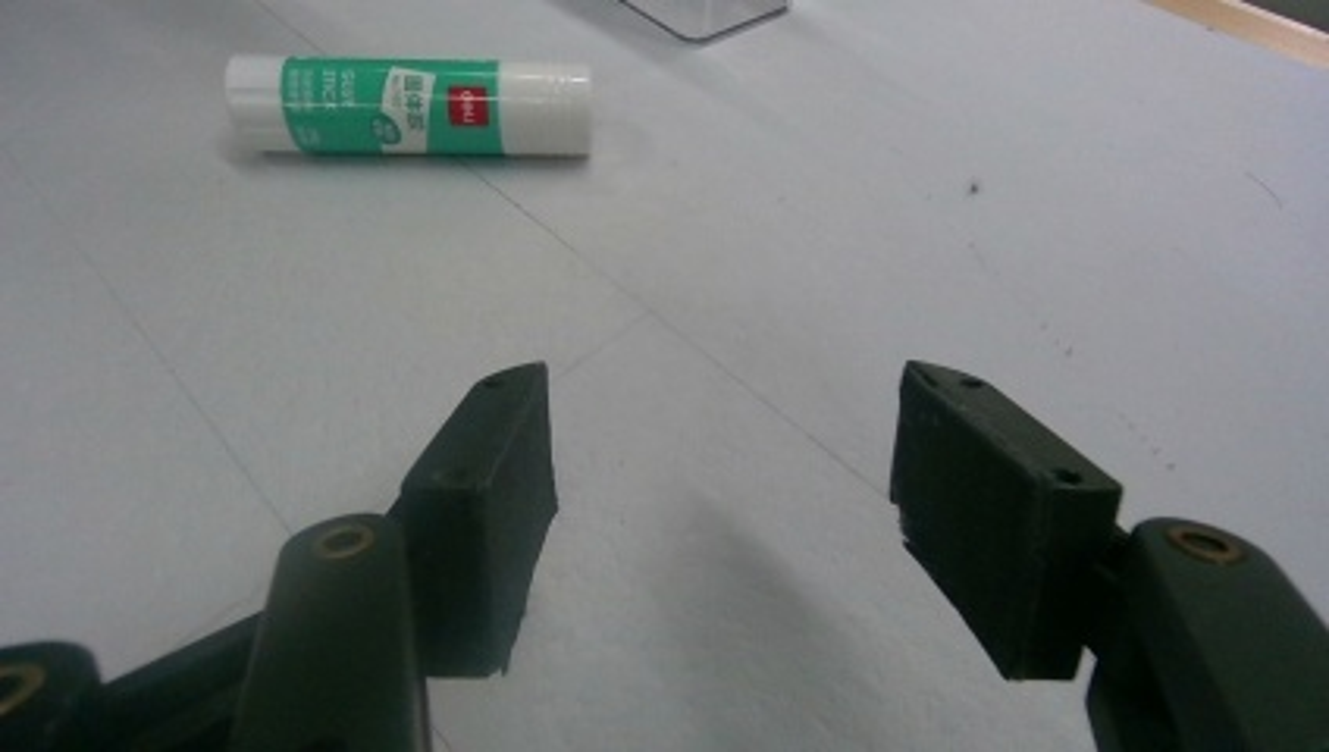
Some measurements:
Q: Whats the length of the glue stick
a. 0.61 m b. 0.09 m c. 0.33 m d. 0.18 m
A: b.
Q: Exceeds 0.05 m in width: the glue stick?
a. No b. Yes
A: a.
